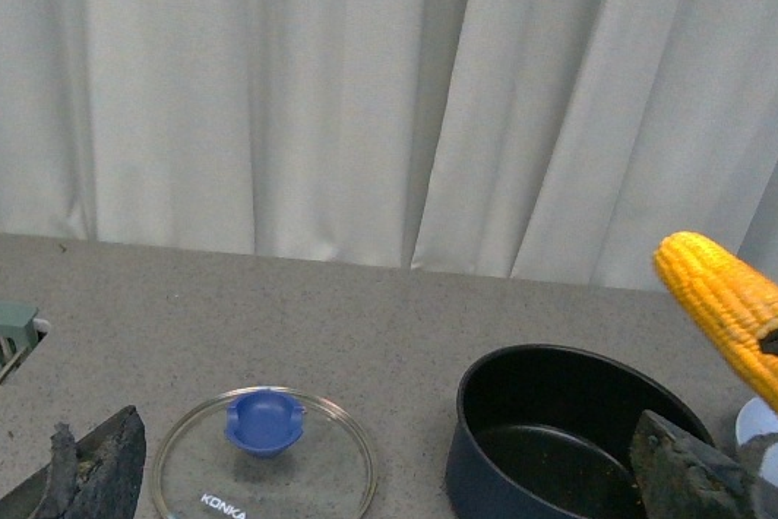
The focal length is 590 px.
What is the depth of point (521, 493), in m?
0.345
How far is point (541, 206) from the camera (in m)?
0.669
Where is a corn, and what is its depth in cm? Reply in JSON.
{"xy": [734, 304], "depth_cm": 28.6}
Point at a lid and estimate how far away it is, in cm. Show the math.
Position in the image: (263, 477)
Edge pixels: (152, 476), (376, 476)
Apparent span = 376 - 152 = 224 px
Real span ~ 16.9 cm
Distance from the camera = focal length * real span / apparent span = 590 * 16.9 / 224 = 44.5 cm
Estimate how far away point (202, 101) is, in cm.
63.7
